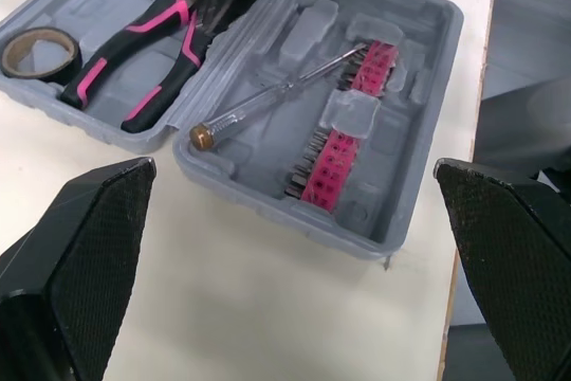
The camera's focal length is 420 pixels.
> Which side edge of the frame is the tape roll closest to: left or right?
Left
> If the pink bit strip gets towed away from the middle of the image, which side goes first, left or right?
Left
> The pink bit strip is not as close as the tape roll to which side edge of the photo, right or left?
Left
